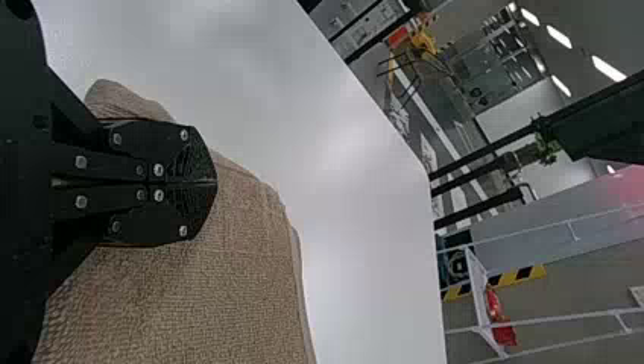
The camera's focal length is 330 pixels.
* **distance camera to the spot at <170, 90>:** 28.0 cm
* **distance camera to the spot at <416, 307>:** 43.4 cm
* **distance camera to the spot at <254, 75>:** 39.1 cm
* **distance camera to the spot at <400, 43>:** 423.1 cm
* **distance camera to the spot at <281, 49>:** 47.5 cm
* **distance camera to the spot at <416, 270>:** 48.1 cm
